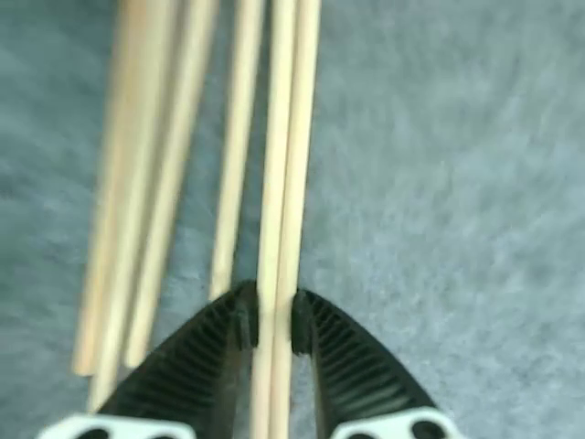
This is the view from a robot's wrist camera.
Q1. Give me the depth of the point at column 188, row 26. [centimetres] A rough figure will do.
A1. 12 centimetres.

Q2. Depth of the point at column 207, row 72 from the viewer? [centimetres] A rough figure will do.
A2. 12 centimetres.

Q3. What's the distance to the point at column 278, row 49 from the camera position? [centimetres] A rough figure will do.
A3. 12 centimetres.

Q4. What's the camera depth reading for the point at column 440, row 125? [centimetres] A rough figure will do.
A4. 13 centimetres.

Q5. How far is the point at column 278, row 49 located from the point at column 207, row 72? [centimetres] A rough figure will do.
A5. 2 centimetres.

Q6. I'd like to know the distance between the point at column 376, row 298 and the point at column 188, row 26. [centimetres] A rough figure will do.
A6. 10 centimetres.

